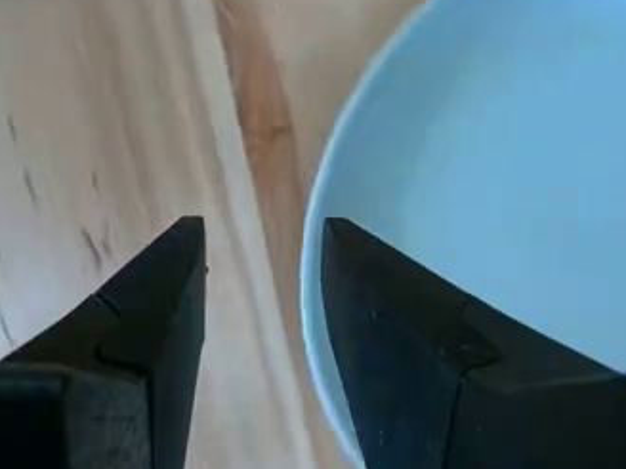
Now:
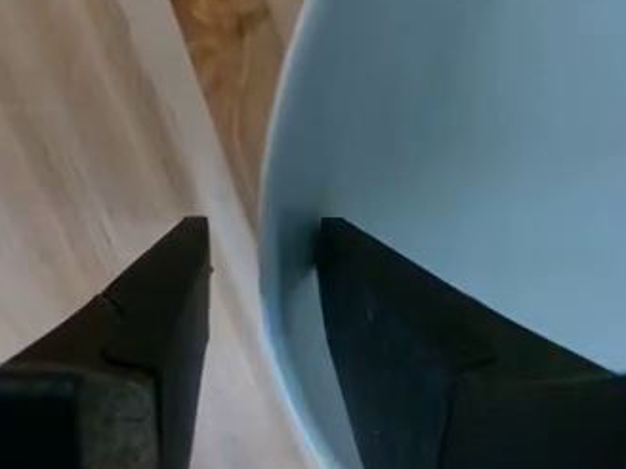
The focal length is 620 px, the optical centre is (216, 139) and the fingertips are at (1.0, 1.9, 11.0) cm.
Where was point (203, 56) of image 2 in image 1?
[251, 149]
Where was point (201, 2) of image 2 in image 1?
[253, 118]
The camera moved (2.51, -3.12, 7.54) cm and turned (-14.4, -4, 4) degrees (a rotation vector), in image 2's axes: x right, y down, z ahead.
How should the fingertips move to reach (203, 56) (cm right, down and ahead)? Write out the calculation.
Match in image 1: (251, 149)
Lens distortion: small
Corrected for the turn = (251, 149) rotated by (14.4, 4, -4) degrees = (292, -14)
Parallax in x = 292 - 203 = 89 px
Pixels from centre = 292 - 216 = 76 px
Depth = (focal length * move right - pixels from centre * move ahead) / parallax = (620 * 2.51 - 76 * 7.54) / 89 = (1556.2 - 573.04) / 89 = 983.16 / 89 = 11.0 cm
Right of the camera = (x - centre x) * depth / focal length = (203 - 216) * 11.0 / 620 = -0.2 cm
Down from the camera = (y - centre y) * depth / focal length = (56 - 139) * 11.0 / 620 = -1.5 cm
Offset = (right, down, depth) - fingertips = (-0.2, -1.5, 11.0) - (1.0, 1.9, 11.0) = (-1.2, -3.4, 0.0) cm
If I closed now, would that point be between the fingertips? no
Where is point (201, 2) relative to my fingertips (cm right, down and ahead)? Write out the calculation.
Match in image 1: (253, 118)
Lens distortion: small
Corrected for the turn = (253, 118) rotated by (14.4, 4, -4) degrees = (292, -48)
Parallax in x = 292 - 201 = 91 px
Pixels from centre = 292 - 216 = 76 px
Depth = (focal length * move right - pixels from centre * move ahead) / parallax = (620 * 2.51 - 76 * 7.54) / 91 = (1556.2 - 573.04) / 91 = 983.16 / 91 = 10.8 cm
Right of the camera = (x - centre x) * depth / focal length = (201 - 216) * 10.8 / 620 = -0.3 cm
Down from the camera = (y - centre y) * depth / focal length = (2 - 139) * 10.8 / 620 = -2.4 cm
Offset = (right, down, depth) - fingertips = (-0.3, -2.4, 10.8) - (1.0, 1.9, 11.0) = (-1.3, -4.3, -0.2) cm
If I closed now, would that point be between the fingertips? no
